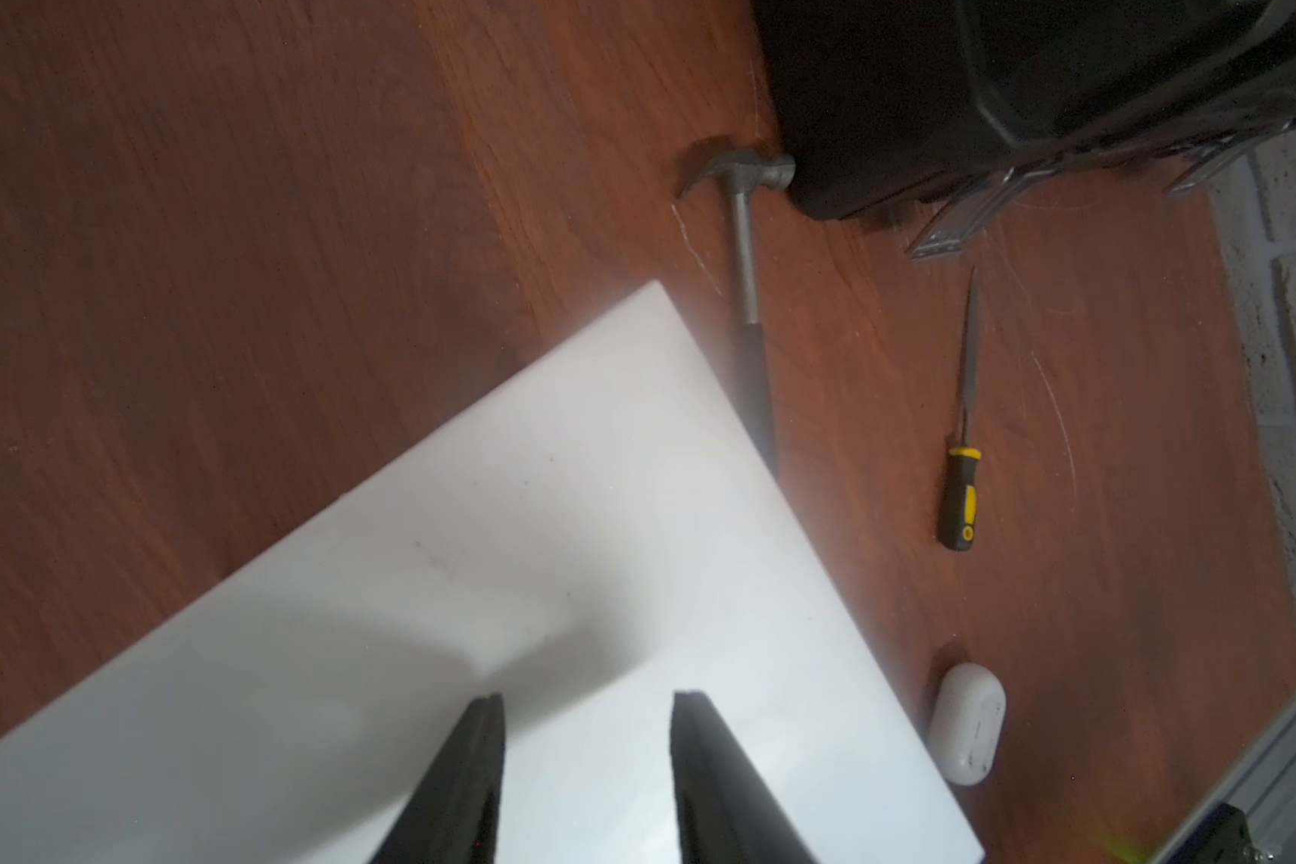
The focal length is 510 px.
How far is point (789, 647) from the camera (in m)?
0.123
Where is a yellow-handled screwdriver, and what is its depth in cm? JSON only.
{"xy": [960, 496], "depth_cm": 31.9}
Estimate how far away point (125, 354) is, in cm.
19.4
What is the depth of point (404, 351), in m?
0.225
